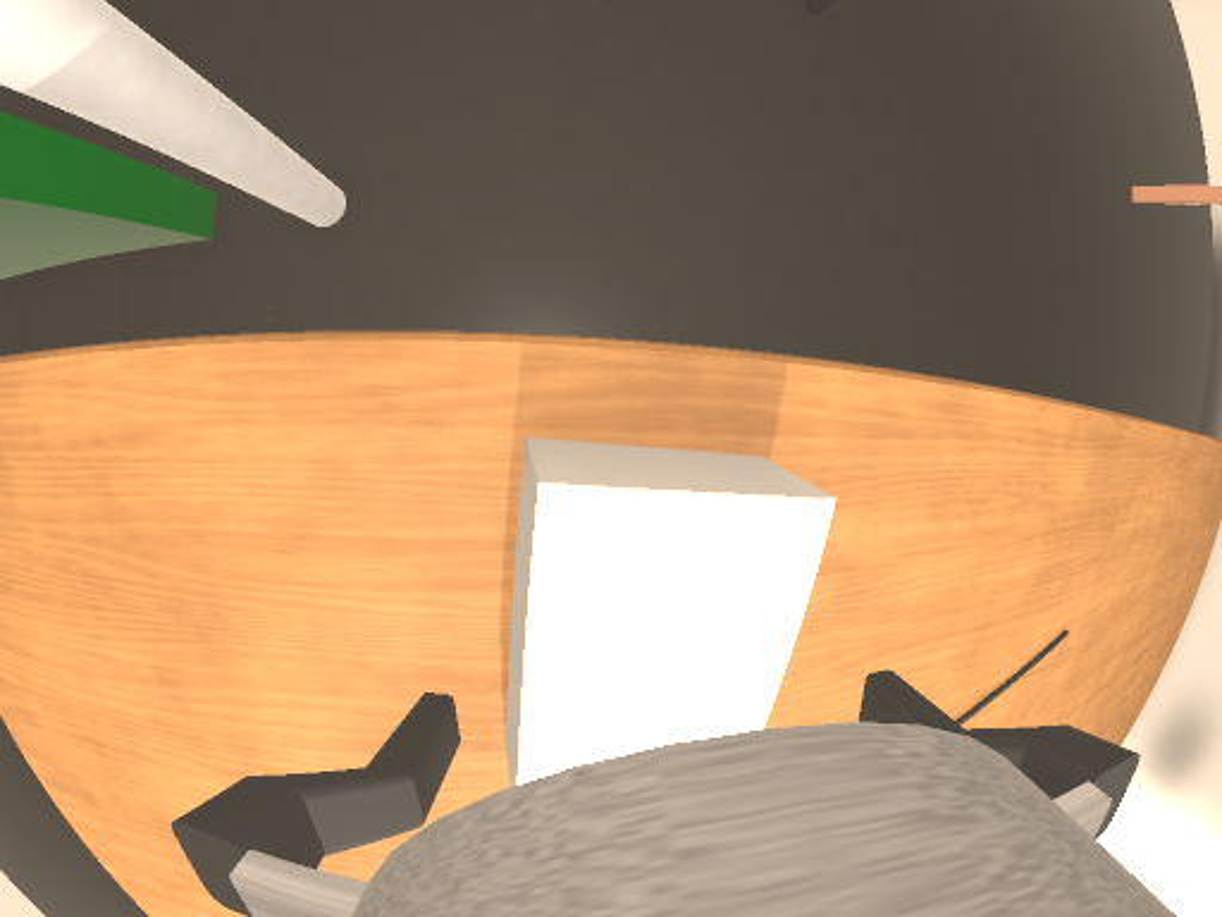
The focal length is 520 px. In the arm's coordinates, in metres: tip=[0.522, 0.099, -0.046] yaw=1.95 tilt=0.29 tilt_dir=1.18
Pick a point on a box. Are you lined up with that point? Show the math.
Box: pixel (652, 598)
Going straight down, the gripper lands at: (620, 621)
Gap right in the picture: about 0.007 m
Gap up in the picture: about 0.005 m
Picture right, in the arm's axes = (cos(yaw), sin(yaw)) = (cos(1.95), sin(1.95)) = (-0.370, 0.929)
Picture up, in the arm's axes = (-sin(yaw), cos(yaw)) = (-0.929, -0.370)
Move = gap right * picture right + gap up * picture up = 0.007 * (-0.370, 0.929) + 0.005 * (-0.929, -0.370) = (-0.007, 0.005) m
New position = tip + move = (0.522, 0.099) + (-0.007, 0.005) = (0.515, 0.104) m
Length of the move = sqrt((-0.007)^2 + 0.005^2) = 0.009 m
Lined up (within 0.02 m)? 0.009 < 0.02, so yes
